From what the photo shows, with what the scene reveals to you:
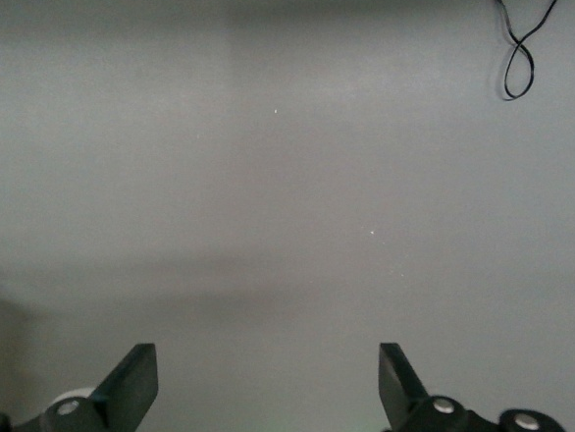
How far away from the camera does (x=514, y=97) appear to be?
55.0 cm

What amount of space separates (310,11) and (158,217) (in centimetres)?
38.3

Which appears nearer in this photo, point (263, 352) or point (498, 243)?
point (498, 243)

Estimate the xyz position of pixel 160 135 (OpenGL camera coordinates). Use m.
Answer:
(-0.194, 0.124, -0.580)

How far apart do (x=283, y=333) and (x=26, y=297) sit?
445 mm

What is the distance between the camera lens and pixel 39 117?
1.909 ft

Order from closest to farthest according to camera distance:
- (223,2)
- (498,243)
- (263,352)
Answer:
1. (223,2)
2. (498,243)
3. (263,352)

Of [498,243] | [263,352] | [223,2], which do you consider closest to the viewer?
[223,2]

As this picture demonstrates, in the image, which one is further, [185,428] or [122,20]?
[185,428]

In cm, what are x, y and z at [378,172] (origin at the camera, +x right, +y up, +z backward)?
(13.8, 6.6, -57.8)

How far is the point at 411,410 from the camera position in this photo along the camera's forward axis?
0.111 m

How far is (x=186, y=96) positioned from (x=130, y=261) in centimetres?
28.1

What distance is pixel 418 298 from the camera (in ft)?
2.021

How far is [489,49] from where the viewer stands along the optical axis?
539 mm

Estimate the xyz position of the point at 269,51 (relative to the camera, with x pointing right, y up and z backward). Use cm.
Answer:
(-2.6, 23.8, -55.1)

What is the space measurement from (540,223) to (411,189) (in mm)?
208

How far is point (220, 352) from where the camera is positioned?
2.126 ft

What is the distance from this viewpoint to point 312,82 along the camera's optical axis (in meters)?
0.557

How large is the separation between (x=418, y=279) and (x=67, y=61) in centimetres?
63.6

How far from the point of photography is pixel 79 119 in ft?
1.903

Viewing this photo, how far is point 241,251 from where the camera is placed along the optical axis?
0.611 meters

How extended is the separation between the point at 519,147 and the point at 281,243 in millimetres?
386

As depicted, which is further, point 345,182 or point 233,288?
point 233,288
